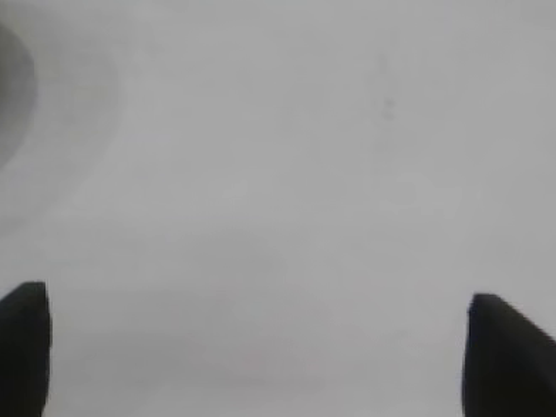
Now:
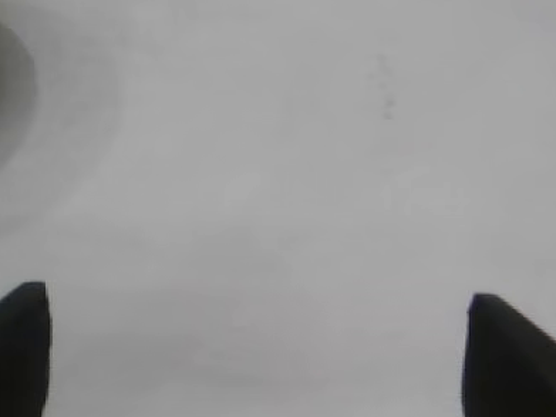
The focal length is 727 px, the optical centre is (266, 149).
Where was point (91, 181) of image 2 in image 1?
[90, 181]
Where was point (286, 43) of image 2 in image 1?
[285, 43]
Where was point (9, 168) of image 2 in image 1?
[8, 169]
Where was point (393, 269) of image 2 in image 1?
[392, 270]
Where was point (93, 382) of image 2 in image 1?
[91, 382]
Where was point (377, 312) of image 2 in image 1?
[376, 313]
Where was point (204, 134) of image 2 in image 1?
[203, 134]
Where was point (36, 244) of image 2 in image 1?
[35, 244]
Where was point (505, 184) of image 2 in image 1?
[504, 184]
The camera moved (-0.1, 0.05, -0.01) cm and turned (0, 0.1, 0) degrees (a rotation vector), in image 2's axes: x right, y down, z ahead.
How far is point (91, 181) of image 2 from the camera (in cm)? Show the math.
Same point in image 1: (90, 181)
Lens distortion: small
With the camera's turn undone = (90, 181) rotated by (0, -0.1, 0) degrees = (89, 181)
Disparity in x = 89 - 91 = -2 px, too small to triangulate
Depth by eye ~ 44.3 cm
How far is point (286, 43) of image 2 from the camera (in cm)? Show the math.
Same point in image 1: (285, 43)
Lens distortion: small
With the camera's turn undone = (285, 43) rotated by (0, -0.1, 0) degrees = (284, 43)
Disparity in x = 284 - 286 = -2 px, too small to triangulate
Depth by eye ~ 53.0 cm
